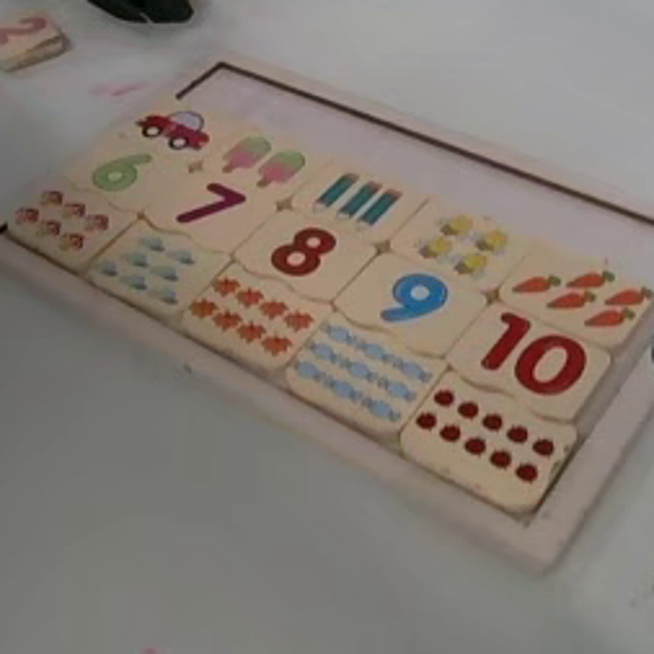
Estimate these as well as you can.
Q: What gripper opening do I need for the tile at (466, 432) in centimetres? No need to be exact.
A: 4 centimetres
